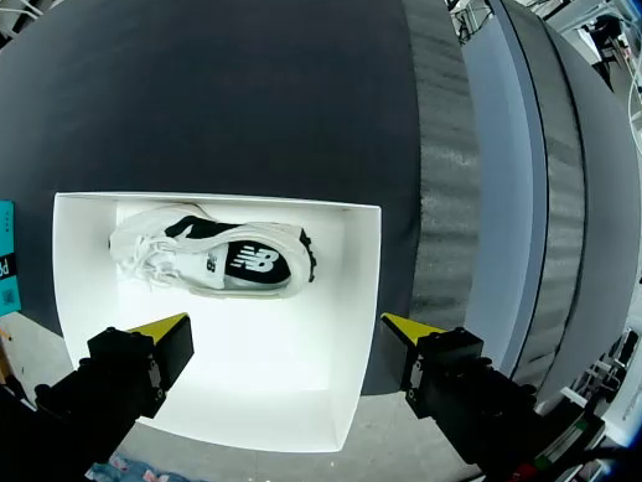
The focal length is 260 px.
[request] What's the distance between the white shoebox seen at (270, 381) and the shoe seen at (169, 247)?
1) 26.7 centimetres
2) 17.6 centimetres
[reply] 1)
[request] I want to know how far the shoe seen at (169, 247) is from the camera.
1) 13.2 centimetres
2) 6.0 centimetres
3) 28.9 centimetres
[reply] 3)
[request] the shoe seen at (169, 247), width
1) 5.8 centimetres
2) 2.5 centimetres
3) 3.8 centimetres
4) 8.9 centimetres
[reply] 4)
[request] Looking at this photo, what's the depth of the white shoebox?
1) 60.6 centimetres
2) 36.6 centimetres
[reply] 2)
